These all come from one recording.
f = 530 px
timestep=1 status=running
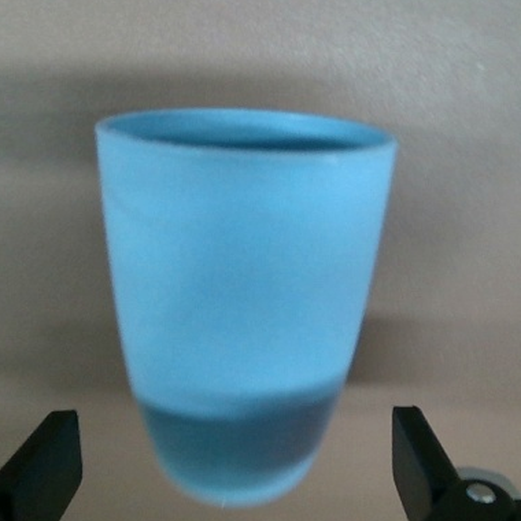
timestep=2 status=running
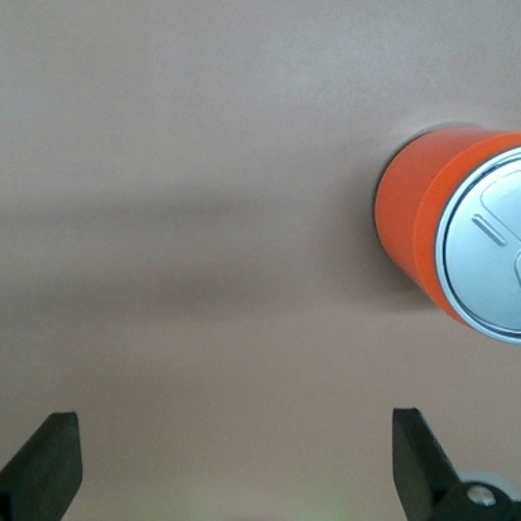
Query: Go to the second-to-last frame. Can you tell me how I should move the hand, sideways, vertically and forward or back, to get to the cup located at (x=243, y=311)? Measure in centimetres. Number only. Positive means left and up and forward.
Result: (-0.4, 4.5, -4.1)
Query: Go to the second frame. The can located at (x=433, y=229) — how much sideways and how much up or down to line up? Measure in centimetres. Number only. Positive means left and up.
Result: (-14.2, 2.5)
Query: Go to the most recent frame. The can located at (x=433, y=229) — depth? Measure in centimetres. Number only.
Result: 42.3
